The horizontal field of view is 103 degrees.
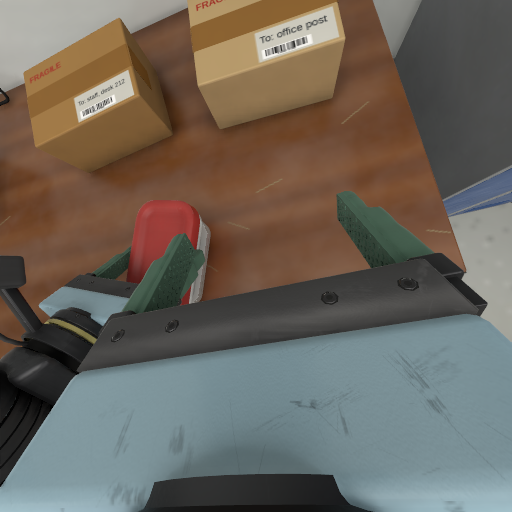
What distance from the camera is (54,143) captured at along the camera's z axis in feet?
1.097

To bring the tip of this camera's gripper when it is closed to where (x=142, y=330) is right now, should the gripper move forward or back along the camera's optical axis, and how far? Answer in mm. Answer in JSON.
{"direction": "back", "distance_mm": 82}

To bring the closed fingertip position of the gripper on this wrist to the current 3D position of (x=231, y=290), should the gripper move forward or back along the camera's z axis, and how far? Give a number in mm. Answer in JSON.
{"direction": "forward", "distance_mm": 191}

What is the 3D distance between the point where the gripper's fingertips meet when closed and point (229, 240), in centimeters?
20.6

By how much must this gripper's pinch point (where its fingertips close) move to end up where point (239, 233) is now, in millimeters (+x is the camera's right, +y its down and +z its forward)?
(-31, -16, 198)

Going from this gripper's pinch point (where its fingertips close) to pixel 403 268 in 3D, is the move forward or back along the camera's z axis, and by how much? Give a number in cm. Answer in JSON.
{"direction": "back", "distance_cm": 9.2}

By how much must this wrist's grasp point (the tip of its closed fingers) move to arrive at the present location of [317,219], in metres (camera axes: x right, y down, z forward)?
(0.096, -0.036, 0.176)

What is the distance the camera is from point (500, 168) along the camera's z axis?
1.305 feet

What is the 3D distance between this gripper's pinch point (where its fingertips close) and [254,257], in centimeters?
19.1

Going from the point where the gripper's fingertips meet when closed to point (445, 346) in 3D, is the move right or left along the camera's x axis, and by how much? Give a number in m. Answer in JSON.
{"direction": "right", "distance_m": 0.036}

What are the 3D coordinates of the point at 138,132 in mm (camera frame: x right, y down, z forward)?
(-208, -219, 361)

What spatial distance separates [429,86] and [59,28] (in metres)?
0.834

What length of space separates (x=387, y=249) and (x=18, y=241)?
0.667m

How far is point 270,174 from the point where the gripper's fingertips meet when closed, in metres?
0.230

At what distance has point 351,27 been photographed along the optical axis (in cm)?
34.5

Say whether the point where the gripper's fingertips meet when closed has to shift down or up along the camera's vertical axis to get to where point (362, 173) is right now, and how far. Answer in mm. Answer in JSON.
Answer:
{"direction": "up", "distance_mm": 108}

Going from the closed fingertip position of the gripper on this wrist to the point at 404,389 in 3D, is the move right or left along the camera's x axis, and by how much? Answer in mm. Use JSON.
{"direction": "right", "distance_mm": 25}

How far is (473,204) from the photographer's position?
75.7 centimetres

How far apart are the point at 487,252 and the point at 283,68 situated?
1.335 meters

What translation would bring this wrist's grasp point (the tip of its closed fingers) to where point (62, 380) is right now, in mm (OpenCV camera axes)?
(-154, 119, 8)
